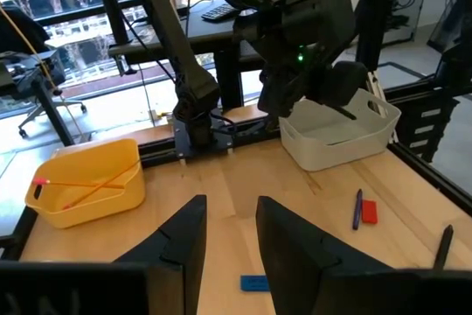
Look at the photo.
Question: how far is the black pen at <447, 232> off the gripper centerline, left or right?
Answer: right: 32.8 centimeters

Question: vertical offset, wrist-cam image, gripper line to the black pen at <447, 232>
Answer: down: 17.4 centimeters

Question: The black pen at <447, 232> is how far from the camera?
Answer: roughly 39.3 centimeters

